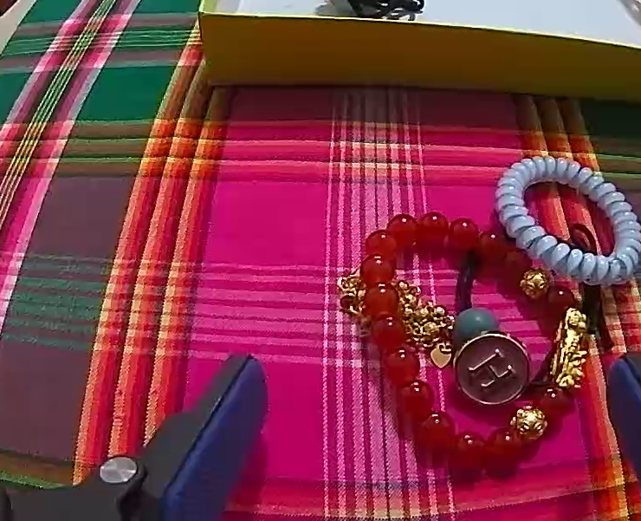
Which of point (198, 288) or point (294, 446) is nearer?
point (294, 446)

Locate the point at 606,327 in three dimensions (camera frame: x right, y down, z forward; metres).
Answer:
(0.087, 0.022, 0.146)

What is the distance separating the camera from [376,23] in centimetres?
17.4

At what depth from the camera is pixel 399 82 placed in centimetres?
19.9

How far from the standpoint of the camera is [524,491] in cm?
12.4

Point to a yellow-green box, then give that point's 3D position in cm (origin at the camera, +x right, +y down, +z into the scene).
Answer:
(498, 61), at (6.6, -7.6, 18.4)

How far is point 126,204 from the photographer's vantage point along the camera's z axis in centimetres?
17.6

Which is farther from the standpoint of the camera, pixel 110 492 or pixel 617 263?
pixel 617 263

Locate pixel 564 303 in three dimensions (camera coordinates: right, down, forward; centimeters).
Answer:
(7.1, 1.4, 14.4)

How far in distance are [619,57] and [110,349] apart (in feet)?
0.69

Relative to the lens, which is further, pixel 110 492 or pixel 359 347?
pixel 359 347

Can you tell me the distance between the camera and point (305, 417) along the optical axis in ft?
0.45

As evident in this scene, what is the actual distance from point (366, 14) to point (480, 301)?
0.462 feet

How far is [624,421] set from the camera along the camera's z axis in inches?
3.73

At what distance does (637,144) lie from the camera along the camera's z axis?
18.7 centimetres

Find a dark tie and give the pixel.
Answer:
(489, 368)

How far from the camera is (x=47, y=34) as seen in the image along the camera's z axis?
9.18 inches

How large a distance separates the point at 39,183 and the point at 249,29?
0.10 m

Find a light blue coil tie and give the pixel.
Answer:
(567, 230)

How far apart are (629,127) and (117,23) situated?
0.804 ft

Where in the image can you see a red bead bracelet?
(398, 364)
